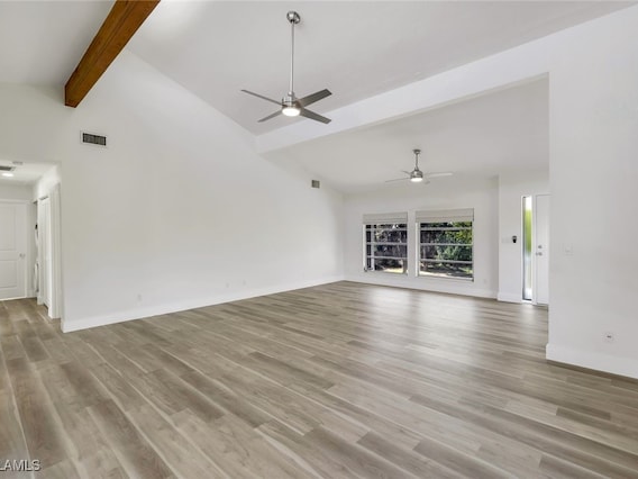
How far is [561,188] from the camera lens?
3.32 meters

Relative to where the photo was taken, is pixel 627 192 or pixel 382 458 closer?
pixel 382 458

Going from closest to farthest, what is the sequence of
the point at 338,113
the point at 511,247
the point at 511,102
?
1. the point at 511,102
2. the point at 338,113
3. the point at 511,247

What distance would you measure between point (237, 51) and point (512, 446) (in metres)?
5.48

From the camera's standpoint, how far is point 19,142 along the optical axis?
14.5 ft

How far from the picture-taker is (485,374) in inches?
122

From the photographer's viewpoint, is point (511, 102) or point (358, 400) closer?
point (358, 400)

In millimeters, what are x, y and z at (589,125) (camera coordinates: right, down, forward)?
(2701, -1139, 3177)

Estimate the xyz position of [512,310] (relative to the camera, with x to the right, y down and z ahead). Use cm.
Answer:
(346, 127, 569)

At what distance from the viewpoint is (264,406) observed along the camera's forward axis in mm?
2591

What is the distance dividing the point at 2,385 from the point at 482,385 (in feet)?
14.5

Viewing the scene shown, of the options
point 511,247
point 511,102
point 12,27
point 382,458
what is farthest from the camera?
point 511,247

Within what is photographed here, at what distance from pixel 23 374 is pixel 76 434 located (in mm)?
1617

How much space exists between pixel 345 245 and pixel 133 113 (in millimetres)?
6433

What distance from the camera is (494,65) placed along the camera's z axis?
147 inches

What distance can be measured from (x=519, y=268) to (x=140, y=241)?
7.10m

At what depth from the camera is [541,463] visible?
1905 mm

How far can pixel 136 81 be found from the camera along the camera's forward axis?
5.39 meters

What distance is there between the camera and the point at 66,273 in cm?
469

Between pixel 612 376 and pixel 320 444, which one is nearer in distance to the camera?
pixel 320 444

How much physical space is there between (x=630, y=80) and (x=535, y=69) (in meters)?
0.83

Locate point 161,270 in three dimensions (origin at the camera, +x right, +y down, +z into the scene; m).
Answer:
(-2.76, 0.54, 5.66)

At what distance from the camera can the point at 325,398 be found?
2697 millimetres
